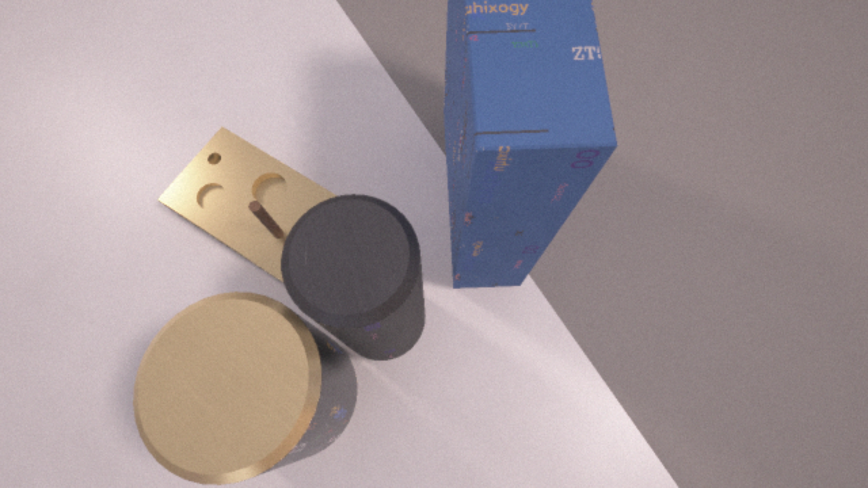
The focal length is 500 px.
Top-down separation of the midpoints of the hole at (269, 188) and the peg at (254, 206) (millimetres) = 33
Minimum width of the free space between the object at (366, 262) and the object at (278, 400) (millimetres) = 3
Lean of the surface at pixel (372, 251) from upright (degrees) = 90
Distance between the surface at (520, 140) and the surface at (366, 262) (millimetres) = 73
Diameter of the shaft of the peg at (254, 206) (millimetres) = 7
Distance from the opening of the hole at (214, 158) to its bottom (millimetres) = 9
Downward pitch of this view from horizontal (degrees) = 72
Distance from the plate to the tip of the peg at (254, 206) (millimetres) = 46
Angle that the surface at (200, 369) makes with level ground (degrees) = 0
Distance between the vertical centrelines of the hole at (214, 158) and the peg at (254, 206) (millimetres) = 72
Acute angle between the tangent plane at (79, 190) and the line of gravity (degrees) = 90
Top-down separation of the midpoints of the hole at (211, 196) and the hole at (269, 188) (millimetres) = 38
